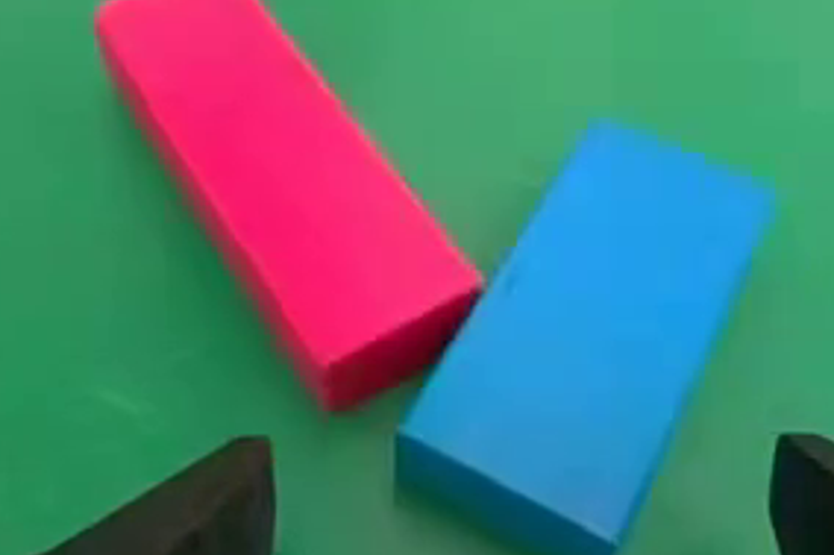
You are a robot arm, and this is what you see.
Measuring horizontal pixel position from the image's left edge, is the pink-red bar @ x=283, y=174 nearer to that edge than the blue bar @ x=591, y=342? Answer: Yes
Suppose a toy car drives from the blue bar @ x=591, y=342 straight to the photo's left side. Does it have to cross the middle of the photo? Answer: Yes
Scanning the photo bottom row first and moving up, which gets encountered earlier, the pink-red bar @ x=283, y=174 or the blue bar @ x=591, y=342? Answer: The blue bar
